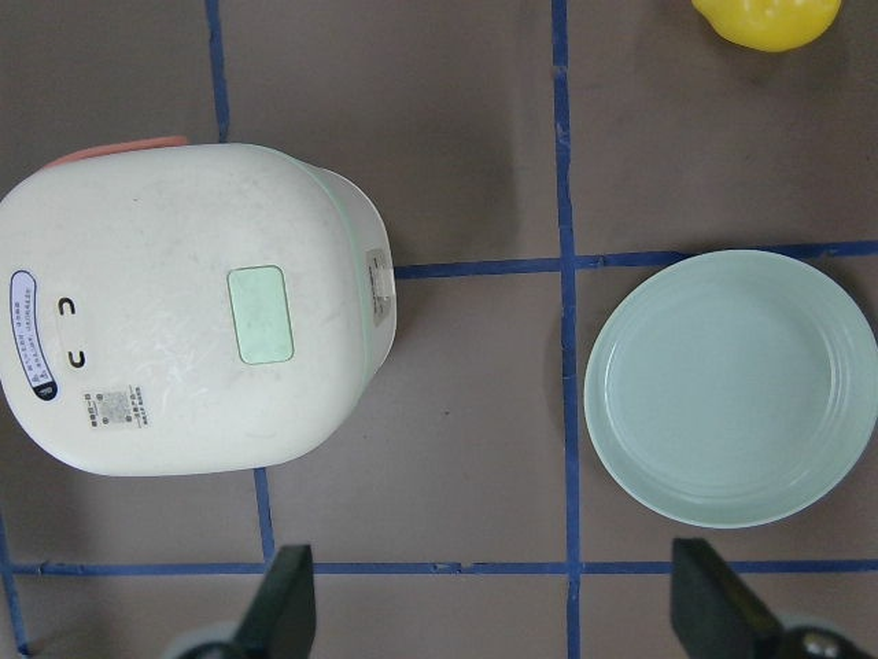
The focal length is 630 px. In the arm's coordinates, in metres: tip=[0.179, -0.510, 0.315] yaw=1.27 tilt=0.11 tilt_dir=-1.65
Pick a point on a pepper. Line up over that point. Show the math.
Pepper: at (773, 26)
Where the gripper would land: (503, 356)
Gap right in the image ~ 0.166 m
Gap up in the image ~ 0.214 m
Image right, in the arm's axes = (cos(yaw), sin(yaw)) = (cos(1.27), sin(1.27)) = (0.296, 0.955)
Image up, in the arm's axes = (-sin(yaw), cos(yaw)) = (-0.955, 0.296)
Move = gap right * image right + gap up * image up = 0.166 * (0.296, 0.955) + 0.214 * (-0.955, 0.296) = (-0.155, 0.222) m
Target = tip + move = (0.179, -0.510) + (-0.155, 0.222) = (0.024, -0.288) m
Length of the move = sqrt((-0.155)**2 + 0.222**2) = 0.271 m
Lined up before the move (within 0.02 m)? 0.271 >= 0.02, so no
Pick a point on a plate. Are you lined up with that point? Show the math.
Plate: at (733, 370)
Where the gripper would land: (503, 356)
Gap right in the image ~ 0.165 m
Gap up in the image ~ -0.008 m
Image right, in the arm's axes = (cos(yaw), sin(yaw)) = (cos(1.27), sin(1.27)) = (0.296, 0.955)
Image up, in the arm's axes = (-sin(yaw), cos(yaw)) = (-0.955, 0.296)
Move = gap right * image right + gap up * image up = 0.165 * (0.296, 0.955) + (-0.008) * (-0.955, 0.296) = (0.056, 0.155) m
Target = tip + move = (0.179, -0.510) + (0.056, 0.155) = (0.235, -0.355) m
Length of the move = sqrt(0.056**2 + 0.155**2) = 0.165 m
Lined up (within 0.02 m)? 0.165 >= 0.02, so no
